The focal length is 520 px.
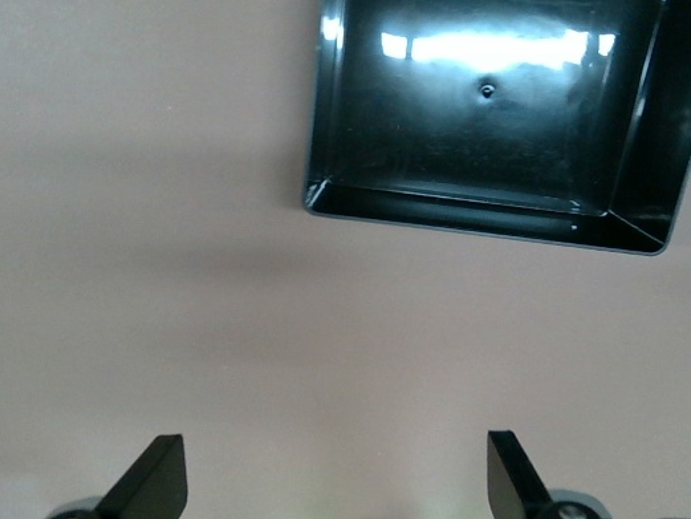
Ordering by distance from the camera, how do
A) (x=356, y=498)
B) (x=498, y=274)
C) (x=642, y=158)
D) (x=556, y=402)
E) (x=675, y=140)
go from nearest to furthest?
(x=675, y=140) → (x=642, y=158) → (x=498, y=274) → (x=556, y=402) → (x=356, y=498)

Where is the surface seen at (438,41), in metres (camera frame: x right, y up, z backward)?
(0.089, 0.208, -0.483)

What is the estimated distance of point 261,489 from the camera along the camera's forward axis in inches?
25.89

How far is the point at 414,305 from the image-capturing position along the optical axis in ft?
1.867

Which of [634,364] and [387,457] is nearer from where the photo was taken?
[634,364]

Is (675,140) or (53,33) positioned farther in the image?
(53,33)

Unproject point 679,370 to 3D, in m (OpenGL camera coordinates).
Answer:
(0.390, -0.130, -0.577)

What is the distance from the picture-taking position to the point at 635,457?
24.25 inches

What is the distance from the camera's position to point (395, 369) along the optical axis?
594mm

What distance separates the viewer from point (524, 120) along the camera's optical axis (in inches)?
19.77

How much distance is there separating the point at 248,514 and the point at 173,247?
36.5cm

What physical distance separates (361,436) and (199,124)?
0.402 meters

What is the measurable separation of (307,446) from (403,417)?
125mm

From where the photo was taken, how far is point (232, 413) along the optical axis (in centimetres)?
62.4

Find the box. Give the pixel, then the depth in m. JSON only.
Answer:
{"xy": [527, 85], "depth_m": 0.492}

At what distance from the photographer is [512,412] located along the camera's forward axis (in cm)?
60.5

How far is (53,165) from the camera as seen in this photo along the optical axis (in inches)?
21.13

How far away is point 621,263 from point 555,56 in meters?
0.231
